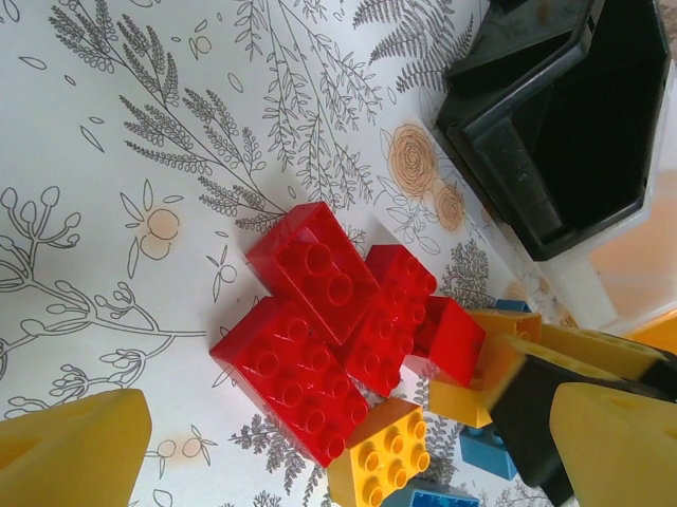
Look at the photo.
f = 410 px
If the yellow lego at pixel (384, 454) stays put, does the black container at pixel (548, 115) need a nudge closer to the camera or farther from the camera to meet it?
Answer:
closer
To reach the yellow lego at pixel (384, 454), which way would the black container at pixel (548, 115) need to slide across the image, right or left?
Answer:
left
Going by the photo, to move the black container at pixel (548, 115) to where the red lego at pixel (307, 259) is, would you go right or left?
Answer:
left
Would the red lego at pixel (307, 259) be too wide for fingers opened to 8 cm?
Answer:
No
